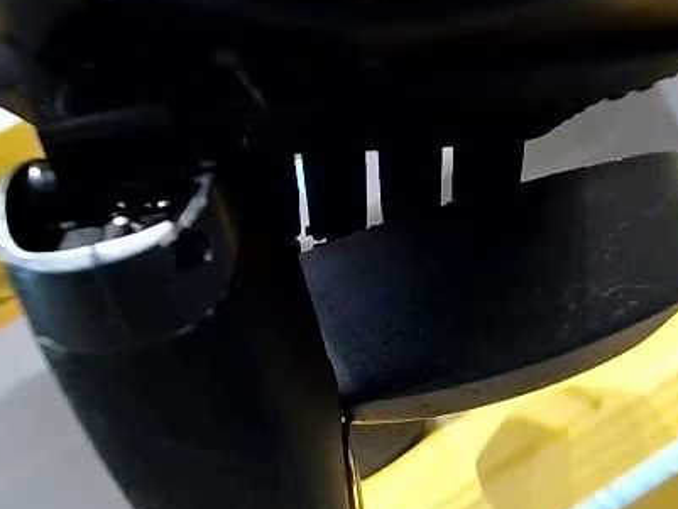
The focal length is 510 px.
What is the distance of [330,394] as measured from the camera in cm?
8.5

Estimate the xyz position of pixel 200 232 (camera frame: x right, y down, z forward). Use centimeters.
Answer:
(-1.7, -0.3, 6.2)

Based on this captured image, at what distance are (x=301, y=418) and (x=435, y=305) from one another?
0.030 m

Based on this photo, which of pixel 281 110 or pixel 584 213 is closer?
pixel 281 110

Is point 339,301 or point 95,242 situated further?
point 339,301

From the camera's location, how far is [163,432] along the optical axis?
7.1 cm

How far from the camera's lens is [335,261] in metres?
0.094

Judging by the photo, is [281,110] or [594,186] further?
[594,186]

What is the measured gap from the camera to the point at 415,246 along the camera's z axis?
9.2cm

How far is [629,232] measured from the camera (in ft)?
0.291

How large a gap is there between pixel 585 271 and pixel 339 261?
4.3 cm

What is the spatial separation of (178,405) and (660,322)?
83mm

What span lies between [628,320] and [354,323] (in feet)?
0.153

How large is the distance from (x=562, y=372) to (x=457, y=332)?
0.021 metres

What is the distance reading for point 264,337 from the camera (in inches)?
2.83

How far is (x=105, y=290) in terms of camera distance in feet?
0.203

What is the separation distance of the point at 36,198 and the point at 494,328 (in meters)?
0.071

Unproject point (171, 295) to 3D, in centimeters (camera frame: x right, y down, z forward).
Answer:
(-2.1, 0.5, 6.4)

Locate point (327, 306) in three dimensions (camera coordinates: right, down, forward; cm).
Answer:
(-0.2, 1.0, 9.3)

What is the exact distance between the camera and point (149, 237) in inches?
2.39

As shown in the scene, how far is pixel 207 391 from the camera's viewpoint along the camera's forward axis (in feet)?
0.227
